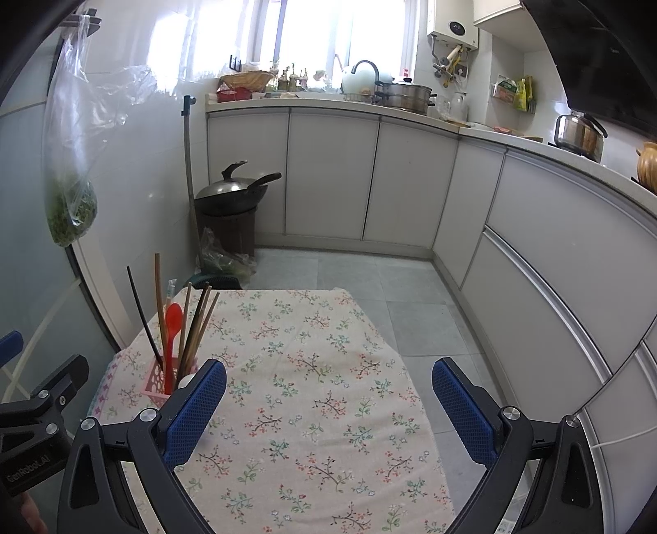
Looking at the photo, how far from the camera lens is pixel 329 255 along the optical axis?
1.319 meters

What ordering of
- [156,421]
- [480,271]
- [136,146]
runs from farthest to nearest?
1. [480,271]
2. [136,146]
3. [156,421]

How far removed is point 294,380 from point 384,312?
0.641 metres

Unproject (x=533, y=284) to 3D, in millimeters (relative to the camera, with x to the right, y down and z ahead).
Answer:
(600, -14, 571)

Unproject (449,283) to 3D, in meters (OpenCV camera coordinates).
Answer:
(0.593, -0.026, 1.168)

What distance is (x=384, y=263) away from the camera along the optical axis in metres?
1.303

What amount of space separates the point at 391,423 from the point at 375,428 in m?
0.029

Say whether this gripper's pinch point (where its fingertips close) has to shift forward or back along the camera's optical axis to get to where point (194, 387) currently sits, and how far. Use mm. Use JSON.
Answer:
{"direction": "back", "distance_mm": 44}

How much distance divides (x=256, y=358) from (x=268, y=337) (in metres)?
0.060

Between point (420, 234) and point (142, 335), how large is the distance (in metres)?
1.293

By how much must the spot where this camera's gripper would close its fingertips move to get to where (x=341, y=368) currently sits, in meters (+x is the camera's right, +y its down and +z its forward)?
(0.021, 0.111, 0.325)

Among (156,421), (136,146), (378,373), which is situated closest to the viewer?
(156,421)

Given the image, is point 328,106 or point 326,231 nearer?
point 328,106

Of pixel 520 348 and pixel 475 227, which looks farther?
pixel 475 227

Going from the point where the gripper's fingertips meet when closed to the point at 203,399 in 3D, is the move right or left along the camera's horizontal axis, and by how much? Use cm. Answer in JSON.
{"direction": "left", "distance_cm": 5.2}

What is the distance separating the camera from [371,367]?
46.6cm

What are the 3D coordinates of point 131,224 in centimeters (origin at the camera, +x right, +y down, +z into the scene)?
(-60.0, -19.3, 57.2)

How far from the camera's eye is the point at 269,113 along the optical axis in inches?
35.44

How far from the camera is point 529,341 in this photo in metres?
0.564

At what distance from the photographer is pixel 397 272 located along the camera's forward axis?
49.26 inches

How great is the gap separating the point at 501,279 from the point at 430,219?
1.954 ft

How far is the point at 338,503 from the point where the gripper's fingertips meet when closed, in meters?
0.291

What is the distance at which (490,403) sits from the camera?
2.89 inches

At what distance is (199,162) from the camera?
0.931 meters

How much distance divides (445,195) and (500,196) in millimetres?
447

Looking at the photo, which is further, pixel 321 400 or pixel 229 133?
pixel 229 133

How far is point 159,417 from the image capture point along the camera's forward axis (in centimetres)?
6.5
